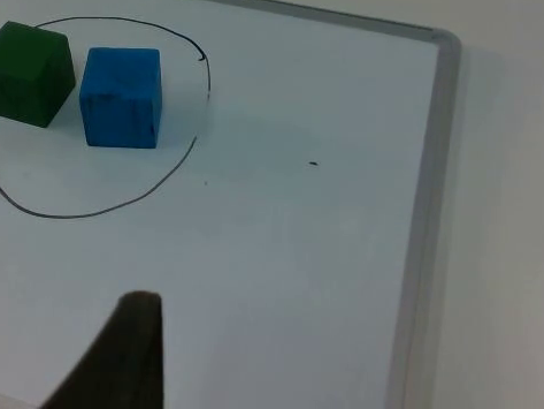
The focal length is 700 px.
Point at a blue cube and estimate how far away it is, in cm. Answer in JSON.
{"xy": [121, 81], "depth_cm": 46.1}
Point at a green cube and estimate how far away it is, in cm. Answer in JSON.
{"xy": [24, 74], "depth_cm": 47.2}
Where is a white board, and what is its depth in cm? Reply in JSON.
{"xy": [280, 258], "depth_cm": 43.2}
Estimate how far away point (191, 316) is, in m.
0.407
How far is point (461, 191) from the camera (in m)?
0.469
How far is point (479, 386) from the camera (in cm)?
38.2
